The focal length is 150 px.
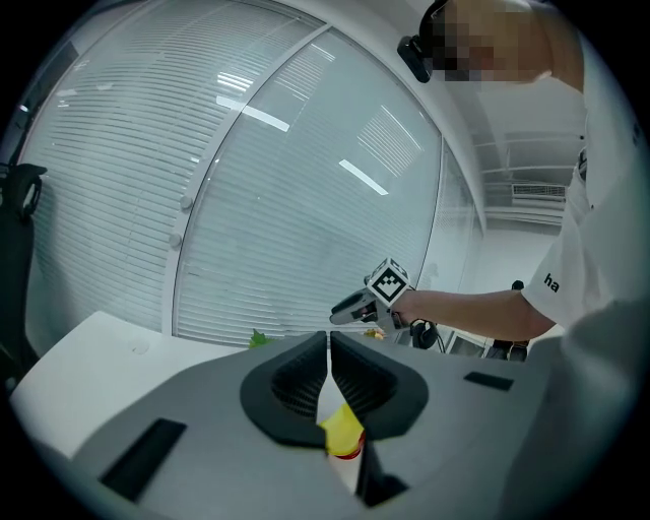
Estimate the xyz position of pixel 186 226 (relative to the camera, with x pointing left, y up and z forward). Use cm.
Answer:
(34.7, 7.6, 30.2)

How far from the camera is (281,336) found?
499 millimetres

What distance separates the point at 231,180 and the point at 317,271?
38.7 centimetres

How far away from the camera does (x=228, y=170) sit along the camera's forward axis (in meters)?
0.345

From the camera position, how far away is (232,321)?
41.1cm

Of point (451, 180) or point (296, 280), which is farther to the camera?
point (451, 180)

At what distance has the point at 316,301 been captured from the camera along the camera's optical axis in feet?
1.775

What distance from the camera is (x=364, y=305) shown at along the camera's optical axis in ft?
1.047

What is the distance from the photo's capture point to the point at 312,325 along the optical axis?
1.804ft

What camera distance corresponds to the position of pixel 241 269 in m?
0.409

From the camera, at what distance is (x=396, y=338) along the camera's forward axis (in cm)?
80.0

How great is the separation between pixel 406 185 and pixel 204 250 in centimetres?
87.5

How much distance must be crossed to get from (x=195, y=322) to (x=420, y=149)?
51.91 inches

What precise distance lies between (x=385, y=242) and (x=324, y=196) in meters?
0.341

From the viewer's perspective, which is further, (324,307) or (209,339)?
(324,307)

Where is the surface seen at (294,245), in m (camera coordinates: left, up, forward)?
(0.099, 0.037, 0.474)

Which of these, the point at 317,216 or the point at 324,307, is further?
the point at 324,307
